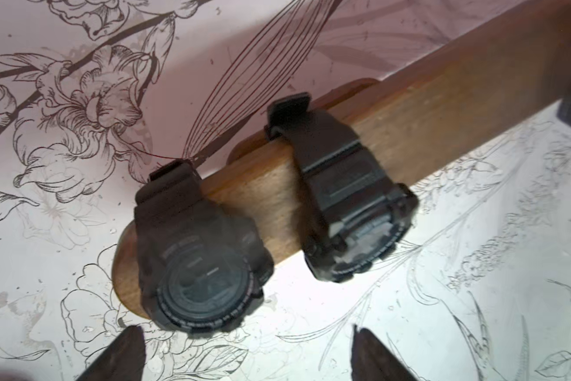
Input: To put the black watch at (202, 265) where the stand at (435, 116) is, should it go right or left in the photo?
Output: right
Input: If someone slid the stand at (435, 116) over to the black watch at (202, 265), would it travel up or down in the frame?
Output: down
